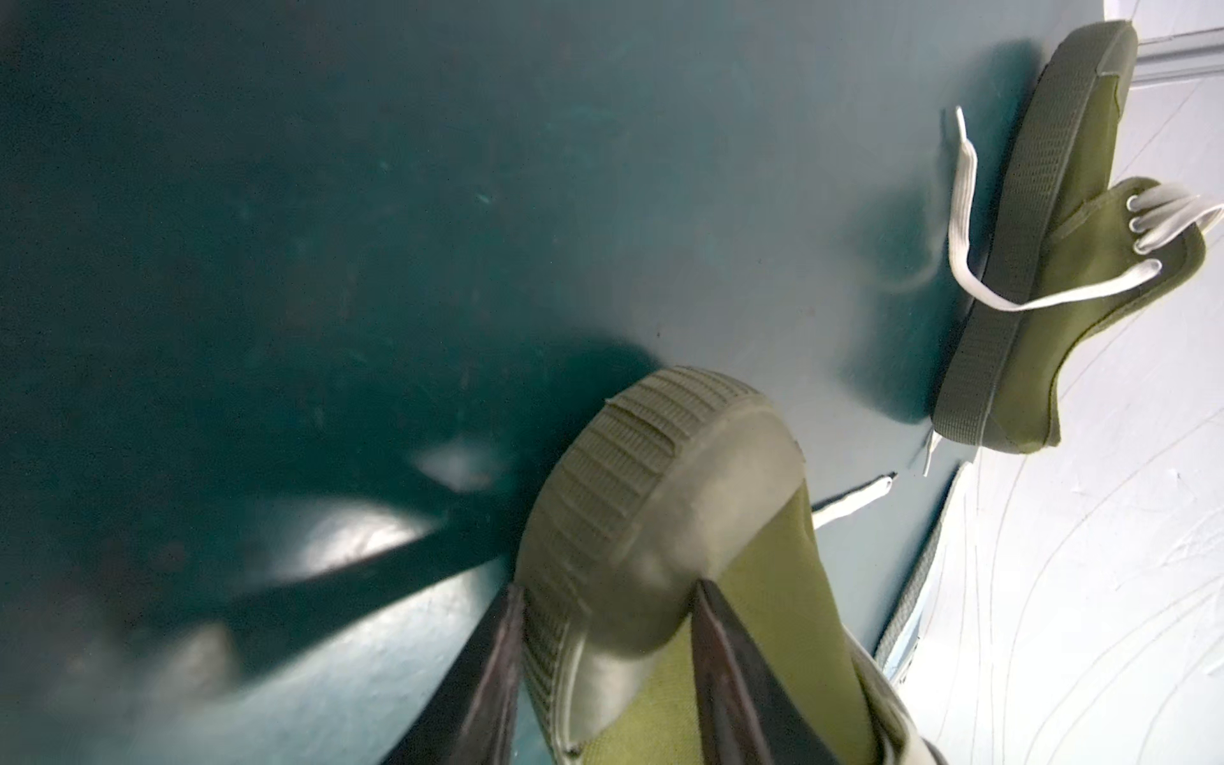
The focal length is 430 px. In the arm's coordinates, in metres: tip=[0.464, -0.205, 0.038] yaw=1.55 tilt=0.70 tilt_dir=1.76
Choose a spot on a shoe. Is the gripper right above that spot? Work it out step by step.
Shoe: pixel (662, 476)
Going straight down, the gripper lands at: (606, 613)
Gap right in the picture ≈ 0.007 m
Gap up in the picture ≈ 0.034 m
Picture right, in the arm's axes = (cos(yaw), sin(yaw)) = (cos(1.55), sin(1.55)) = (0.021, 1.000)
Picture up, in the arm's axes = (-sin(yaw), cos(yaw)) = (-1.000, 0.021)
Move = gap right × picture right + gap up × picture up = 0.007 × (0.021, 1.000) + 0.034 × (-1.000, 0.021) = (-0.034, 0.008) m
Target = tip + move = (0.464, -0.205) + (-0.034, 0.008) = (0.430, -0.197) m
Length of the move = √((-0.034)² + 0.008²) = 0.035 m
Lined up (within 0.02 m)? 0.035 ≥ 0.02, so no
